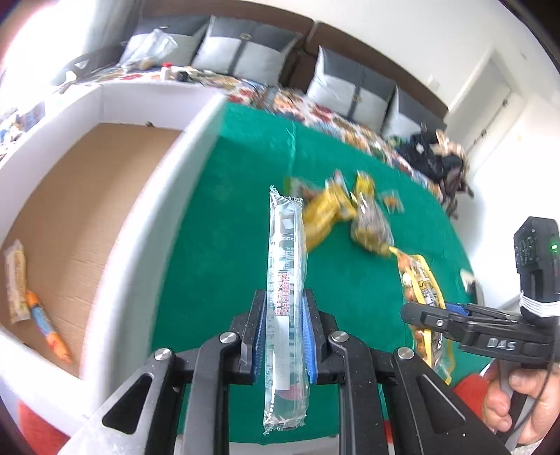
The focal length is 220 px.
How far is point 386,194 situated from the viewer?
0.481 m

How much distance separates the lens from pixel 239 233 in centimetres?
27.6

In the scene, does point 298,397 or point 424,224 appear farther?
point 424,224

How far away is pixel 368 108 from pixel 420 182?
1.901 feet

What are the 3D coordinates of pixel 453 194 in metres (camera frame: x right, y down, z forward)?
(1.176, -0.316, 1.114)

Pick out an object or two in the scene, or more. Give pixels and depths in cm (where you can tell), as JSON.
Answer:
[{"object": "green tablecloth", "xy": [217, 245], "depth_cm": 25.4}, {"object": "dark bag", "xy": [437, 161], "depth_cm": 109.9}, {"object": "long clear snack stick packet", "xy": [285, 265]}, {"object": "white box", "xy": [168, 182], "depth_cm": 15.8}]

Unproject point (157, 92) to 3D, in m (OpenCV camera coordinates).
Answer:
(-0.238, -0.281, 0.286)

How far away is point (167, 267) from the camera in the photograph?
0.212m

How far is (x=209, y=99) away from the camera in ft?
1.050

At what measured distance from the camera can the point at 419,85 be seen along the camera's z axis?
3.476 ft

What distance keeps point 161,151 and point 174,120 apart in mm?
88

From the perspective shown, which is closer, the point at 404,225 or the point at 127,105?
the point at 127,105

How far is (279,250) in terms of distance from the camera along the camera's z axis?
0.123m

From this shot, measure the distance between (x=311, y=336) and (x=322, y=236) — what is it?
0.776 ft

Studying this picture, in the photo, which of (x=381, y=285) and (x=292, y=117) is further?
(x=292, y=117)

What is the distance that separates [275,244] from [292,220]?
0.064 feet

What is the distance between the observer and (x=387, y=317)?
0.922 feet

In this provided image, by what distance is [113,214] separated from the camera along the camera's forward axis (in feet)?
0.708
